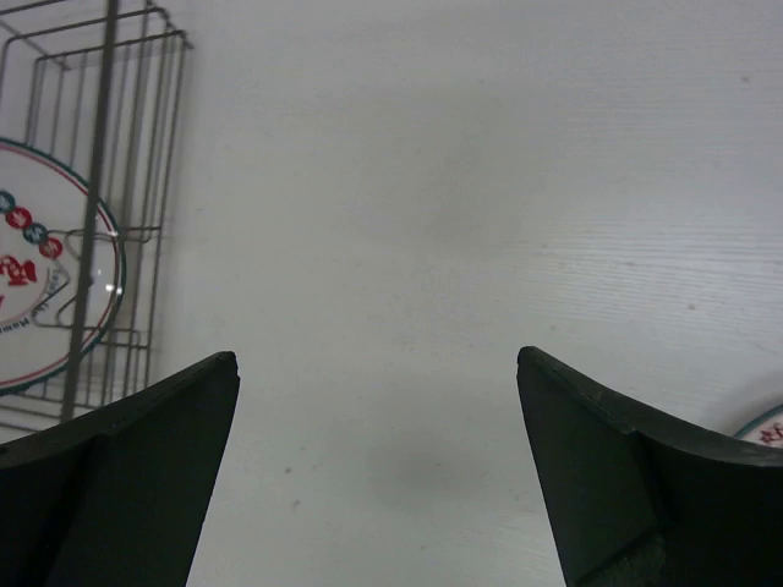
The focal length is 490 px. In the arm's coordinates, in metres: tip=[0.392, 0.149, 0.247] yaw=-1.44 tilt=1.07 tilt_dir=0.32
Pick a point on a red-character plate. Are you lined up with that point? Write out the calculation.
Red-character plate: at (37, 294)
Going straight down, the gripper lands at: (487, 368)
Gap right in the image ≈ -0.400 m
Gap up in the image ≈ 0.073 m
Image right, in the arm's axes = (cos(yaw), sin(yaw)) = (cos(-1.44), sin(-1.44)) = (0.130, -0.991)
Image up, in the arm's axes = (-sin(yaw), cos(yaw)) = (0.991, 0.130)
Move = gap right × image right + gap up × image up = -0.400 × (0.130, -0.991) + 0.073 × (0.991, 0.130) = (0.020, 0.406) m
New position = tip + move = (0.392, 0.149) + (0.020, 0.406) = (0.412, 0.555) m
Distance to move = √(0.020² + 0.406²) = 0.406 m
Lined up (within 0.02 m)? 0.406 ≥ 0.02, so no
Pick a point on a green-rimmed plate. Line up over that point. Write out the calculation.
Green-rimmed plate: at (765, 426)
Going straight down, the gripper lands at: (487, 368)
Gap right in the image ≈ 0.164 m
Gap up in the image ≈ -0.038 m
Image right, in the arm's axes = (cos(yaw), sin(yaw)) = (cos(-1.44), sin(-1.44)) = (0.130, -0.991)
Image up, in the arm's axes = (-sin(yaw), cos(yaw)) = (0.991, 0.130)
Move = gap right × image right + gap up × image up = 0.164 × (0.130, -0.991) + (-0.038) × (0.991, 0.130) = (-0.016, -0.167) m
New position = tip + move = (0.392, 0.149) + (-0.016, -0.167) = (0.376, -0.018) m
Distance to move = √((-0.016)² + (-0.167)²) = 0.168 m
Lined up before moving (within 0.02 m)? 0.168 ≥ 0.02, so no
